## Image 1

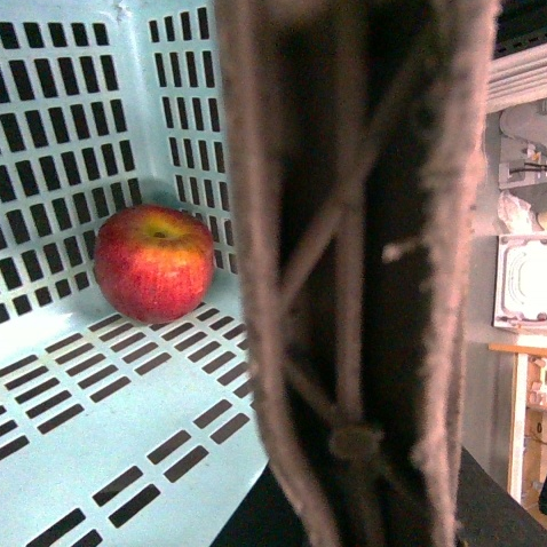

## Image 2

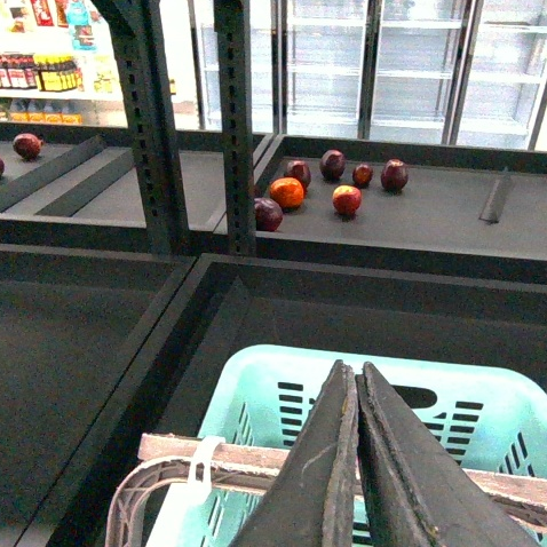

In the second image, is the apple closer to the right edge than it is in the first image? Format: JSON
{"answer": "yes"}
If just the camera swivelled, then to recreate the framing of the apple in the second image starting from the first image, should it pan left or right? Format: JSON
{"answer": "left"}
